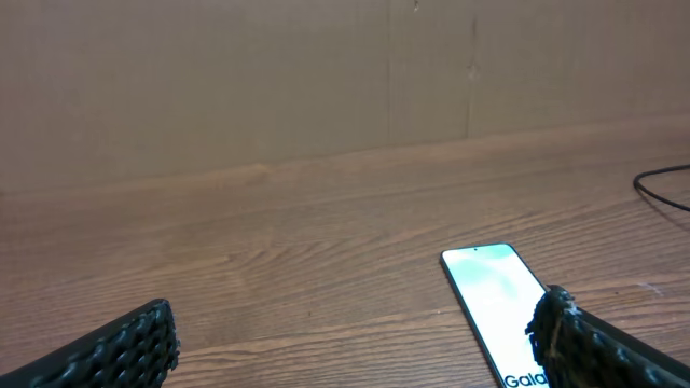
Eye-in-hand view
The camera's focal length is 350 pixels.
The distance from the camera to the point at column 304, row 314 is 0.314 meters.
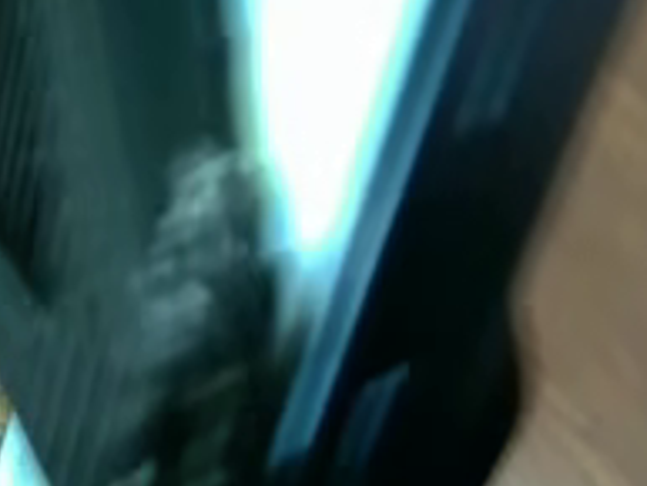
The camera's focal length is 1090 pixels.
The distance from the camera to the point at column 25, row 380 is 0.066 meters.
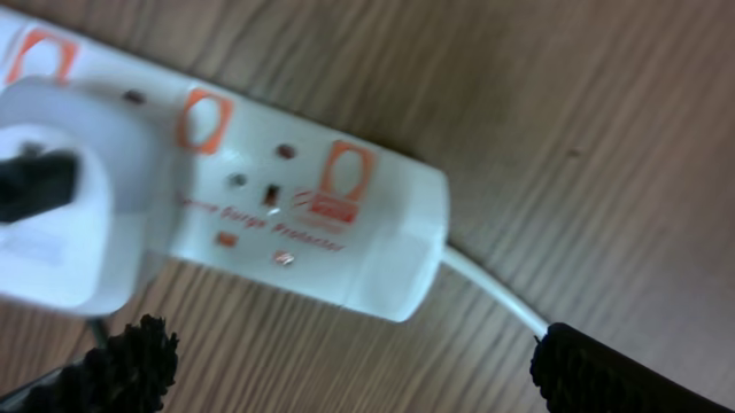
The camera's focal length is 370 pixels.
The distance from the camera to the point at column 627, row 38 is 0.160 meters.
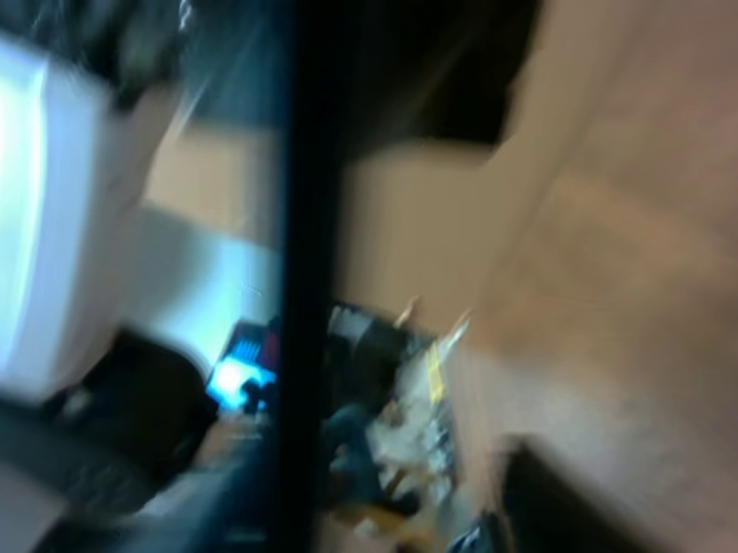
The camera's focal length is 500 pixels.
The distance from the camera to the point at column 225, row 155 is 0.808 meters.
